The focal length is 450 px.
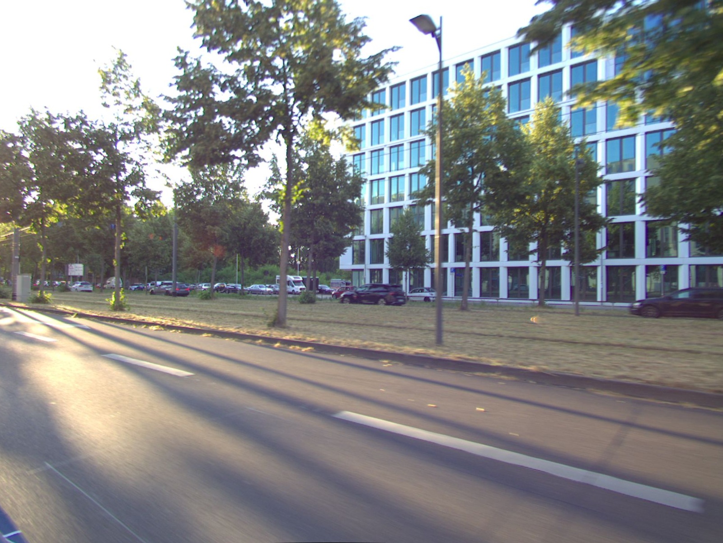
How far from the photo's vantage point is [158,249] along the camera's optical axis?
39184 millimetres

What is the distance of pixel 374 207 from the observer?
52805 millimetres

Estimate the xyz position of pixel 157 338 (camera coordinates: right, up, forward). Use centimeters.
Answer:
(-518, -164, 1112)

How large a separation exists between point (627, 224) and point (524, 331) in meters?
30.6

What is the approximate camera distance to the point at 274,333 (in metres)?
10.6

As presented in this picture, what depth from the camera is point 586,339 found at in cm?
1107

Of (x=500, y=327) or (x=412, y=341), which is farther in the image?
(x=500, y=327)

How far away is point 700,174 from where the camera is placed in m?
16.0

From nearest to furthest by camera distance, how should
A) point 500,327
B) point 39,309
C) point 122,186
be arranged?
point 500,327, point 122,186, point 39,309

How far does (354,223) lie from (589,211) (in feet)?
44.6

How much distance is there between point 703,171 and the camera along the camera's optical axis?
49.9ft

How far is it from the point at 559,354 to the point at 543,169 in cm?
2002

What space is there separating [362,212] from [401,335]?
54.1ft

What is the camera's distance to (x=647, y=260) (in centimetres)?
3655

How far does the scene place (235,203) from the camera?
3257 centimetres

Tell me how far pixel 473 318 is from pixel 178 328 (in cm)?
1113

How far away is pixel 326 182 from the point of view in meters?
25.9

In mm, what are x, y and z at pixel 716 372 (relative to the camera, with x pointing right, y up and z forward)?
(4693, -1298, 6296)

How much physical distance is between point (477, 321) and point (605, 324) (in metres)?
4.07

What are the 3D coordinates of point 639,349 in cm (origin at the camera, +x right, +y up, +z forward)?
(556, -152, 945)

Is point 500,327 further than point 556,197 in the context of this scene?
No

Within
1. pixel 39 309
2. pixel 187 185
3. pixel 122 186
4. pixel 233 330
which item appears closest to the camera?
pixel 233 330
